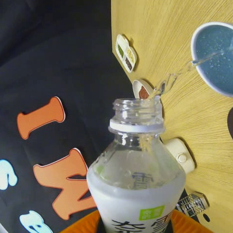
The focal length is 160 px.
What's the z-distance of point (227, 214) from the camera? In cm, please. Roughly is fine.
About 33 cm from the camera.
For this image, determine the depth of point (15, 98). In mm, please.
Estimated at 825 mm.
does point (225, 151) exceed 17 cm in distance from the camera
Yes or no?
Yes.
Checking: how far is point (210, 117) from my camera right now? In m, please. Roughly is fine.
Maybe 0.31 m.
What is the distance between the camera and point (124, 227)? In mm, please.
Point (124, 227) sits about 78 mm away.
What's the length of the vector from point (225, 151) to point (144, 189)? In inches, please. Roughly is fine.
Approximately 13 in.
